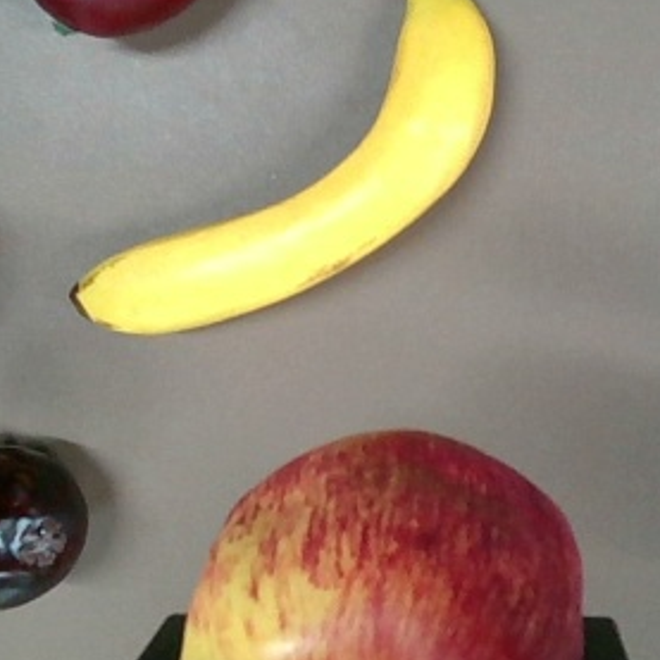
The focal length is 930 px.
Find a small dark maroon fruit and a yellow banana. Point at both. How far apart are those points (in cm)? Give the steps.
Small dark maroon fruit: pixel (1, 511), depth ~ 33.7 cm
Yellow banana: pixel (196, 277), depth ~ 33.1 cm
Gap in the image plane ~ 11.3 cm
Depth gap = 33.7 - 33.1 = 0.6 cm
Total distance = sqrt(gap in the image plane**2 + depth gap**2) = sqrt(11.3**2 + 0.6**2) = 11.3 cm
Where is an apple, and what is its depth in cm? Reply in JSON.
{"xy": [382, 654], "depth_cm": 12.5}
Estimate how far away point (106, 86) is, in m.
0.353
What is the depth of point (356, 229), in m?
0.327
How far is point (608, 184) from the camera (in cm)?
36.2
